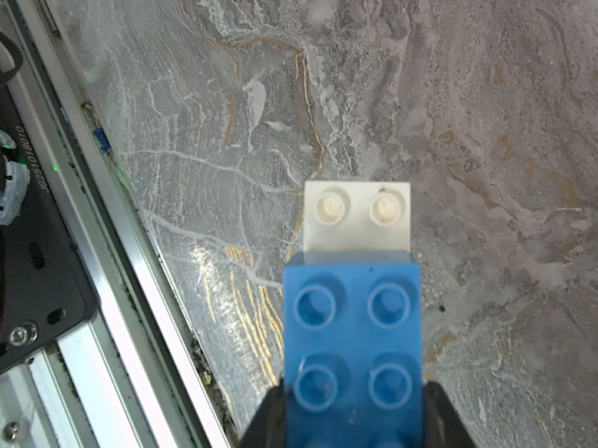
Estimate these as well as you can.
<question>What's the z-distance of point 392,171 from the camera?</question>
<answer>roughly 0.231 m</answer>
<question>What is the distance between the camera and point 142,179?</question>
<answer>roughly 0.257 m</answer>
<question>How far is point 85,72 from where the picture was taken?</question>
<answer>roughly 0.268 m</answer>
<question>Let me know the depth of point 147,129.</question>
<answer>roughly 0.259 m</answer>
